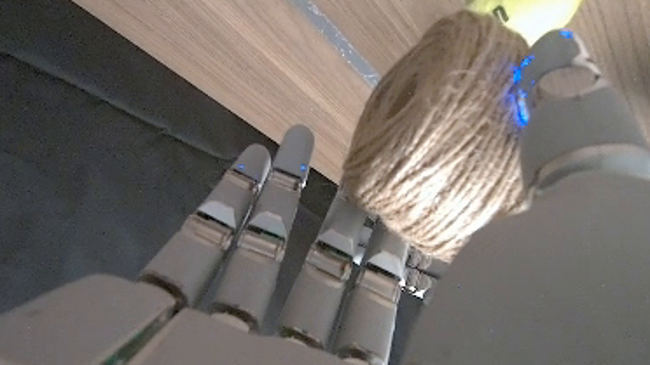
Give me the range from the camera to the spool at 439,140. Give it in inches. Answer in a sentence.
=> The spool at 439,140 lies at roughly 4 in from the camera.
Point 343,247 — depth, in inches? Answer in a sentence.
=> Looking through the camera, point 343,247 is about 5 in away.
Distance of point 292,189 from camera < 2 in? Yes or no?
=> no
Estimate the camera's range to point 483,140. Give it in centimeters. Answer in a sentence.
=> In camera coordinates, point 483,140 has a depth of 11 cm.
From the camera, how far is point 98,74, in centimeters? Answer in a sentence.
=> The range from the camera to point 98,74 is 49 cm.
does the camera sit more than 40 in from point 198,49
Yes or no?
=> no
